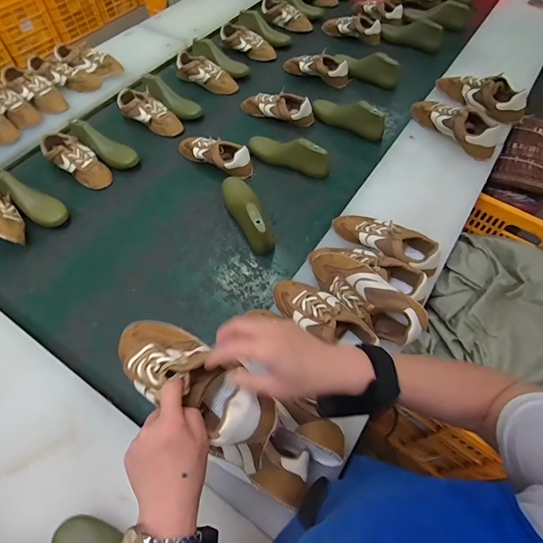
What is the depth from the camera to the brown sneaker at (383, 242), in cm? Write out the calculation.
Edge pixels: (336, 217), (439, 263)
True size parallel to the image plane ≈ 22.9 cm
Apparent size = √((439 − 336)² + (263 − 217)²) = 113 px
Focal length ≈ 360 px
Distance from the camera = focal length × true size ÷ apparent size = 360 × 22.9 ÷ 113 = 73.0 cm
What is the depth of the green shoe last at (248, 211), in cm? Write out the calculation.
Edge pixels: (226, 178), (270, 251)
True size parallel to the image plane ≈ 20.0 cm
Apparent size = √((270 − 226)² + (251 − 178)²) = 85 px
Distance from the camera = focal length × true size ÷ apparent size = 360 × 20.0 ÷ 85 = 84.7 cm
